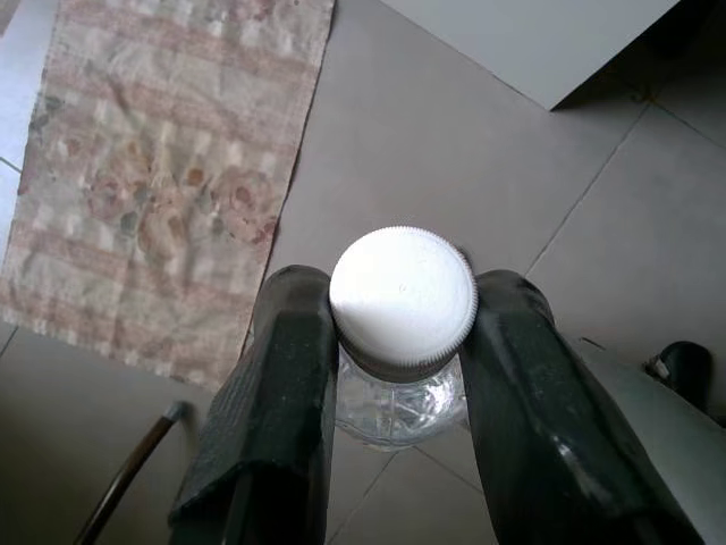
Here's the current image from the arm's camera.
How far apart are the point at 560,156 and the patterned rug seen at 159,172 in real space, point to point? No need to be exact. About 57 centimetres, straight-line.
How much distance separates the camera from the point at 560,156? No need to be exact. Close to 61 centimetres.
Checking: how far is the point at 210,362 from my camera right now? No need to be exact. Looks like 68 centimetres.
